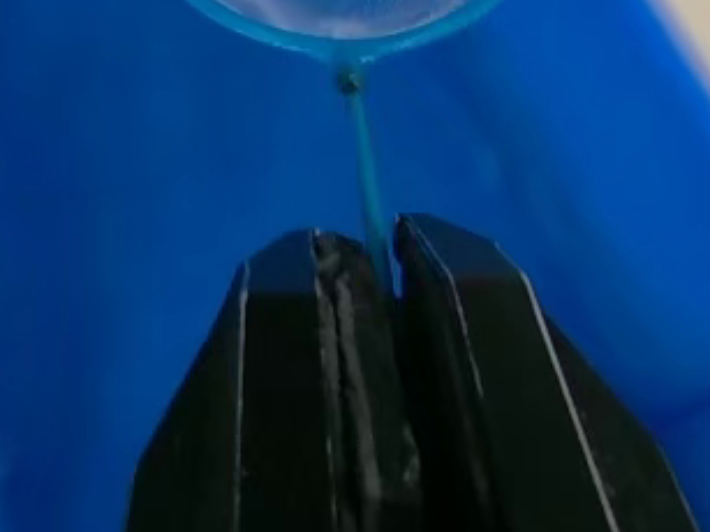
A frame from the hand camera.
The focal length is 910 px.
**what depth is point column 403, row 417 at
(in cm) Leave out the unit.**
6.6

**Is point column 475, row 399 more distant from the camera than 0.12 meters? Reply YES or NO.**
NO

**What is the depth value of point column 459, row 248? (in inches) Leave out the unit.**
3.2

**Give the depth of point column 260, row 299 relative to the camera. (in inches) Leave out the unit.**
2.9

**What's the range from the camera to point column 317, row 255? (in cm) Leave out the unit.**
8.1

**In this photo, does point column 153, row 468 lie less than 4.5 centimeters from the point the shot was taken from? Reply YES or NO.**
NO

